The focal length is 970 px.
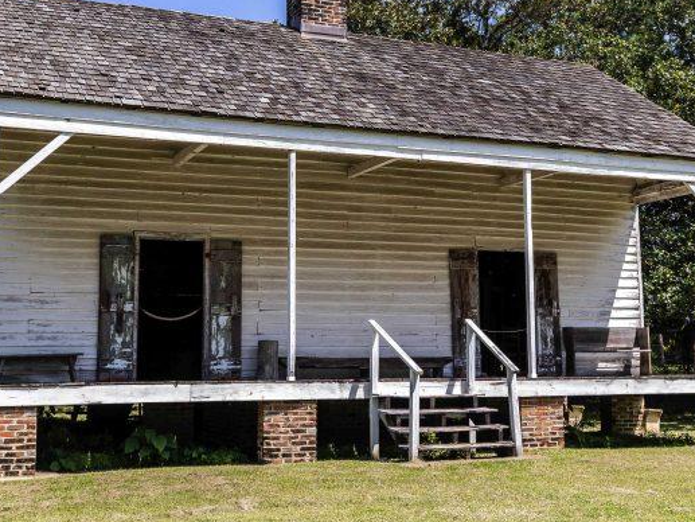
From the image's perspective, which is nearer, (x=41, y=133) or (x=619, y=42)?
(x=41, y=133)

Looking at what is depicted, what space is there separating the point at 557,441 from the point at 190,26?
7.88 metres

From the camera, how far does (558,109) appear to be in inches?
573

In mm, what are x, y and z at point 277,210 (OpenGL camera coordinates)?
(-968, 705, -13566)

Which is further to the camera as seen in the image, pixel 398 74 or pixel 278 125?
pixel 398 74

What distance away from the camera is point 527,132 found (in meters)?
13.1

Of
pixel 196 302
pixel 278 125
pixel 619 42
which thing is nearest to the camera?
pixel 278 125

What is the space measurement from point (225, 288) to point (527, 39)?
1768 cm

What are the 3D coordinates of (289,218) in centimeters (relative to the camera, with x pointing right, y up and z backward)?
(-70, 52, -1194)

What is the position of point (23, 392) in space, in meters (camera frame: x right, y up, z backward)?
(-3.21, -1.30, -9.78)

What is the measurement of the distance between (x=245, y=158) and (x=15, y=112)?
364 cm

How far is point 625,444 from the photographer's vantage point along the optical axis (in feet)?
43.6

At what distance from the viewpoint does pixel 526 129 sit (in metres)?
13.2

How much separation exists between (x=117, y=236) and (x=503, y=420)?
549 cm

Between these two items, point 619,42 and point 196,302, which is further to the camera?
point 619,42

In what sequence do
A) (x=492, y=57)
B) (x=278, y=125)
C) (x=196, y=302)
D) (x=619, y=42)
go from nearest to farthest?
(x=278, y=125), (x=196, y=302), (x=492, y=57), (x=619, y=42)

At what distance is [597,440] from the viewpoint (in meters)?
13.8

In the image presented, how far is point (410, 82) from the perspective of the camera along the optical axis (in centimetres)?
1427

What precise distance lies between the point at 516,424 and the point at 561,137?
4.08 m

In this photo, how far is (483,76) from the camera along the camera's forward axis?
51.3 feet

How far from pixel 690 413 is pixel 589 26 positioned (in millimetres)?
11077

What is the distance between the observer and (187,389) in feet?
34.8

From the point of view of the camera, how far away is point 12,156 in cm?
1239
